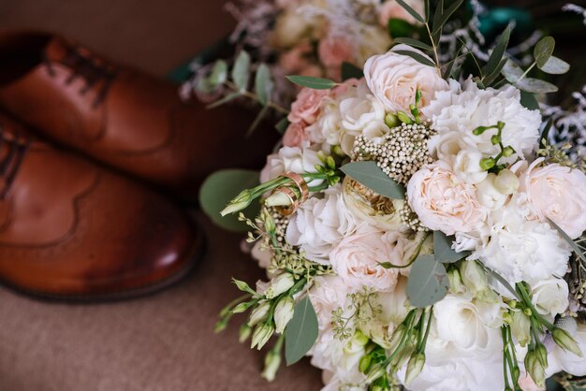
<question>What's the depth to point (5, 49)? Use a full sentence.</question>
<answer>The scene depth at point (5, 49) is 30.8 in.</answer>
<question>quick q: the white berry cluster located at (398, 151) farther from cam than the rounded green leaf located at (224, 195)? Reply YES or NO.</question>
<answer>NO</answer>
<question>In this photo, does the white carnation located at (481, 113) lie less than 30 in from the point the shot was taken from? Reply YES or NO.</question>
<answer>YES</answer>
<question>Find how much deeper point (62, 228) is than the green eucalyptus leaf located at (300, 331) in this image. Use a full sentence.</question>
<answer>Along the depth axis, point (62, 228) lies beyond the green eucalyptus leaf located at (300, 331) by 7.9 in.</answer>
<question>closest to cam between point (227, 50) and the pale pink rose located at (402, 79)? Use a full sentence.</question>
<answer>Of point (227, 50) and the pale pink rose located at (402, 79), the lower depth value goes to the pale pink rose located at (402, 79).</answer>
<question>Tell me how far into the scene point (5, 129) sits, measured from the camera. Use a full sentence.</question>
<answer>The distance from the camera to point (5, 129) is 28.8 in.</answer>
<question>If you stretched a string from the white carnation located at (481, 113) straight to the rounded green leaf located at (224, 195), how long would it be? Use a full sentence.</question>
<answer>As the crow flies, the white carnation located at (481, 113) to the rounded green leaf located at (224, 195) is 8.7 in.</answer>
